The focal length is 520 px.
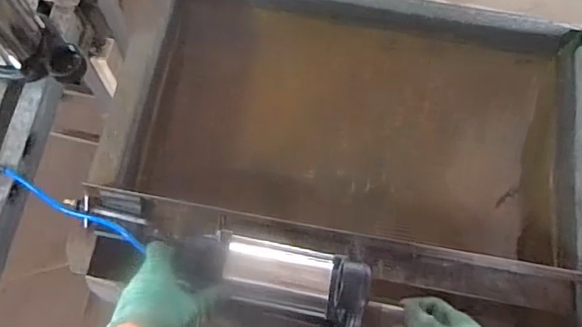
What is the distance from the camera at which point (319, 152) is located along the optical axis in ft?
3.12

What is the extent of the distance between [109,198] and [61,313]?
3.151 feet

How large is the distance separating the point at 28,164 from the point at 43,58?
16.7 centimetres

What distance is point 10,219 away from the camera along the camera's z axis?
0.74m

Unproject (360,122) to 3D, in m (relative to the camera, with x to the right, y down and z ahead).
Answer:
(0.128, -0.077, 0.977)

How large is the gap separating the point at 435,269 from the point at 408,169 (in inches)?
11.83

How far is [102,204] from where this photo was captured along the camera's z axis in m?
0.72

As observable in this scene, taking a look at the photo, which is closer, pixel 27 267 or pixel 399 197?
pixel 399 197

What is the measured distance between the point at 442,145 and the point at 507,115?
0.13 m

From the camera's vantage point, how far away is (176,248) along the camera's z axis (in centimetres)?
62.7

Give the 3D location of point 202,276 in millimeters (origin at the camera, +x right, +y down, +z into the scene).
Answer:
(-108, 137, 619)

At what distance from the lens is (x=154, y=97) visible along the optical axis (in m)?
0.90

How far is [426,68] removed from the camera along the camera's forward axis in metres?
1.01

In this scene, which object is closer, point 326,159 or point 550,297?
point 550,297

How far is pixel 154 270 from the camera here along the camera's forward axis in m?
0.59

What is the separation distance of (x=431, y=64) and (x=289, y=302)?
0.60 metres

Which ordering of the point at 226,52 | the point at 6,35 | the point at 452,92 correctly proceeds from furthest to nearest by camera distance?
the point at 452,92 > the point at 226,52 > the point at 6,35

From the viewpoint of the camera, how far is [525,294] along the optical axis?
73.1 cm

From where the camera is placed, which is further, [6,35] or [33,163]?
[33,163]

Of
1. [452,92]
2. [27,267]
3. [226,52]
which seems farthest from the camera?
[27,267]

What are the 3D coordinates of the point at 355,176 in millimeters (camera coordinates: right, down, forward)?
(119, 24, 973)

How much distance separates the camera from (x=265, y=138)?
0.94 m

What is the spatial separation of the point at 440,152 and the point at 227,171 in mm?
419
